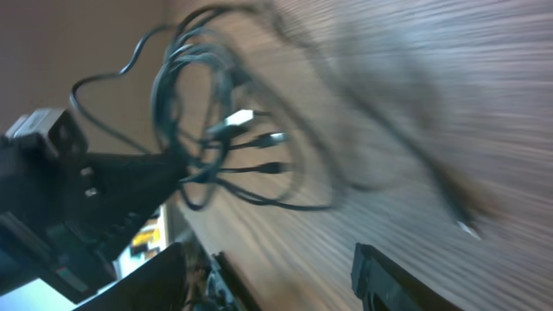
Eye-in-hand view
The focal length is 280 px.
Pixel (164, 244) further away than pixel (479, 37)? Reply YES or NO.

YES.

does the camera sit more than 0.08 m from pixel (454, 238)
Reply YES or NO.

YES.

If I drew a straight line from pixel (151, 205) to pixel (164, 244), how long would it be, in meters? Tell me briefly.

Roughly 2.012 m.

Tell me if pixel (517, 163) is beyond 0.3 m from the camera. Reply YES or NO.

NO.

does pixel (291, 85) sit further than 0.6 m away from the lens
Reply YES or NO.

NO.

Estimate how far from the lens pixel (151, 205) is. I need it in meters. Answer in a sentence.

It's about 0.186 m away.

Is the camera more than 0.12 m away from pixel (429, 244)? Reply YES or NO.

YES.

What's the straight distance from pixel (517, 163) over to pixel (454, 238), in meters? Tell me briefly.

Best guess: 0.052 m.

